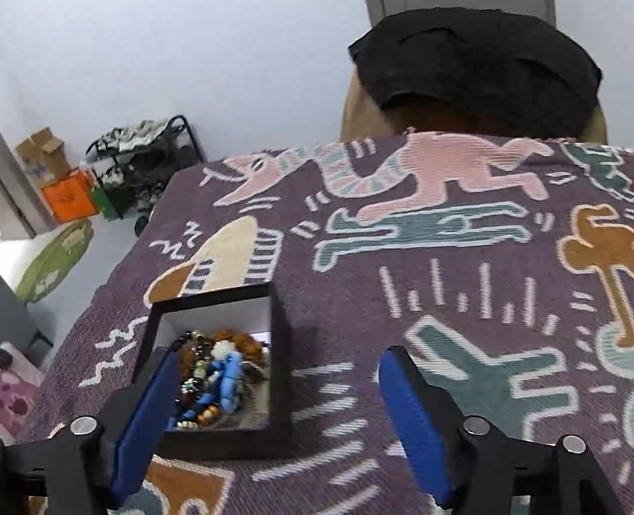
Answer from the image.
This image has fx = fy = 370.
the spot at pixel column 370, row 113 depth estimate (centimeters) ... 61
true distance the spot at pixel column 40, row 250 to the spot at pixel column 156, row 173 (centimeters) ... 120
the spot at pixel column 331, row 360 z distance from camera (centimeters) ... 27
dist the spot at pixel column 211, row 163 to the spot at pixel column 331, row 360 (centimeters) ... 38
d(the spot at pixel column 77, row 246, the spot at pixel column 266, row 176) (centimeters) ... 203
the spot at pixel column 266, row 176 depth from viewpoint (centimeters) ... 49
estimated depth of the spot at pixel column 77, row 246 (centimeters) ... 194
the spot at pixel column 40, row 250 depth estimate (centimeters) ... 203
